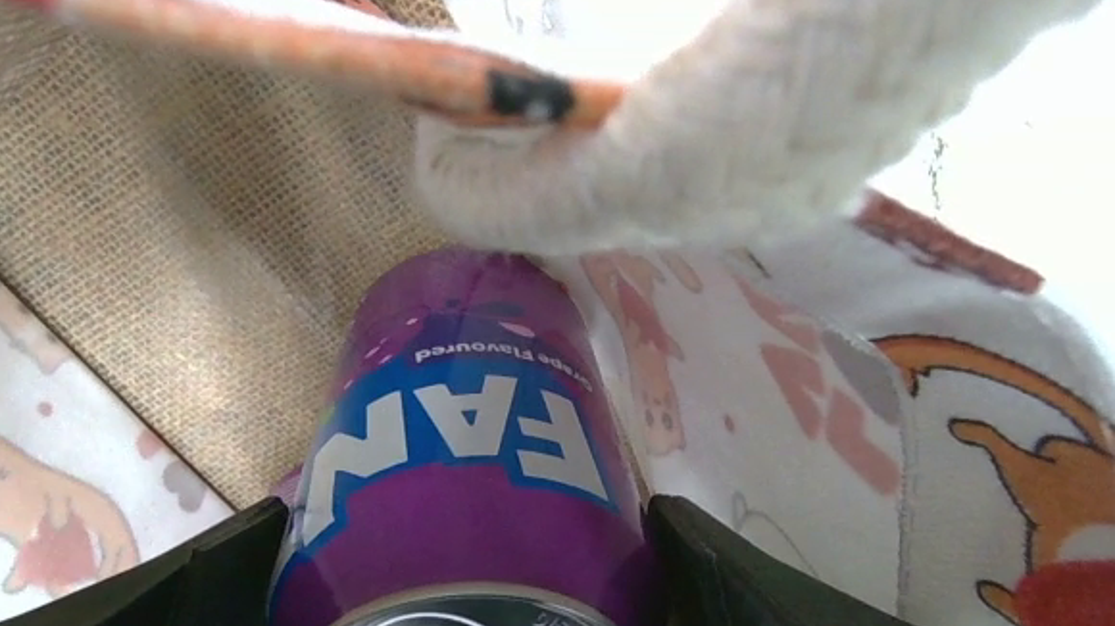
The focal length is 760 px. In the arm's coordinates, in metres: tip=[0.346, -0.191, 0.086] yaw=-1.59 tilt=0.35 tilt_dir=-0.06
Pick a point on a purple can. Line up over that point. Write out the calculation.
Purple can: at (464, 469)
Spot straight below the gripper: (470, 512)
Offset right in the image ≈ 0.000 m
Offset up in the image ≈ 0.028 m
Image right, in the arm's axes = (cos(yaw), sin(yaw)) = (cos(-1.59), sin(-1.59)) = (-0.019, -1.000)
Image up, in the arm's axes = (-sin(yaw), cos(yaw)) = (1.000, -0.019)
Move = offset right * image right + offset up * image up = 0.000 * (-0.019, -1.000) + 0.028 * (1.000, -0.019) = (0.028, -0.001) m
New position = tip + move = (0.346, -0.191) + (0.028, -0.001) = (0.374, -0.192) m
Distance to move = sqrt(0.028^2 + (-0.001)^2) = 0.028 m
Already lined up (within 0.02 m)? 0.028 >= 0.02, so no
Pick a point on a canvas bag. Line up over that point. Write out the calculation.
Canvas bag: at (137, 275)
Spot straight below the gripper: (470, 512)
Offset right in the image ≈ -0.084 m
Offset up in the image ≈ 0.027 m
Image right, in the arm's axes = (cos(yaw), sin(yaw)) = (cos(-1.59), sin(-1.59)) = (-0.019, -1.000)
Image up, in the arm's axes = (-sin(yaw), cos(yaw)) = (1.000, -0.019)
Move = offset right * image right + offset up * image up = -0.084 * (-0.019, -1.000) + 0.027 * (1.000, -0.019) = (0.029, 0.083) m
New position = tip + move = (0.346, -0.191) + (0.029, 0.083) = (0.375, -0.108) m
Distance to move = sqrt(0.029^2 + 0.083^2) = 0.088 m
Already lined up (within 0.02 m)? 0.088 >= 0.02, so no
